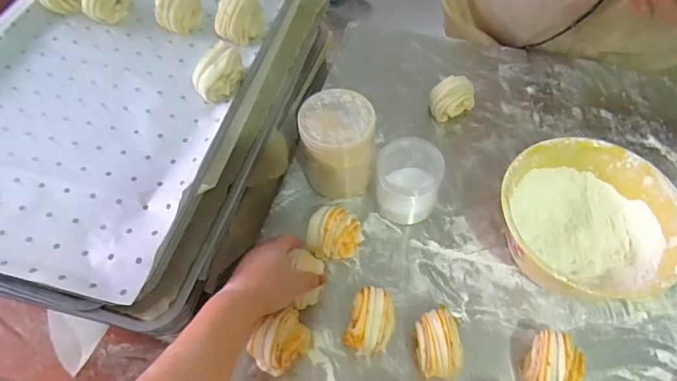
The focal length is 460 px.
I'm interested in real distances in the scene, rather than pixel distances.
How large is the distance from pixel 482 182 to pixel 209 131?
379 millimetres

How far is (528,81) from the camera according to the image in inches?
30.24

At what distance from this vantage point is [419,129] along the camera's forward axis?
0.727m

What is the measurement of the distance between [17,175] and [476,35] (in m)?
0.765

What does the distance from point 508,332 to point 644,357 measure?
0.149m

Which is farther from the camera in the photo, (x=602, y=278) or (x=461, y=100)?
(x=461, y=100)

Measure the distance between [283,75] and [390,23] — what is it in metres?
1.755

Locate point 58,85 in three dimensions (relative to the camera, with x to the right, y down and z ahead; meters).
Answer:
(-0.385, -0.144, 0.635)

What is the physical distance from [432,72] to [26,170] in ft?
1.999

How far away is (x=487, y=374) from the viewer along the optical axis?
0.513m

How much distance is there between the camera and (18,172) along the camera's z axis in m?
0.549

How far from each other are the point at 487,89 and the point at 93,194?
0.604m

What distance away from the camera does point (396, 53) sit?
0.828m

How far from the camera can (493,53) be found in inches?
32.17

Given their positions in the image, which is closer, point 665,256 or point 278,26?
point 665,256

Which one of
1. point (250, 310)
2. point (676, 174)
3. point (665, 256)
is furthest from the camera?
point (676, 174)

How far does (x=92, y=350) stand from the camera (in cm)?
64.9

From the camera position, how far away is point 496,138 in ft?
2.305

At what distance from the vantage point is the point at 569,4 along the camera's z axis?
0.704 meters

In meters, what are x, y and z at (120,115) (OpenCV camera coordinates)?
(-0.284, -0.098, 0.601)

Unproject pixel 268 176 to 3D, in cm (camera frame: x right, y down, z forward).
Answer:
(-10.4, -2.1, 68.5)

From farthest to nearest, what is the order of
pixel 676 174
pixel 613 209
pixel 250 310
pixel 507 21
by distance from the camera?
pixel 507 21 → pixel 676 174 → pixel 613 209 → pixel 250 310

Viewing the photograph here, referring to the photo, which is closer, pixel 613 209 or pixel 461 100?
pixel 613 209
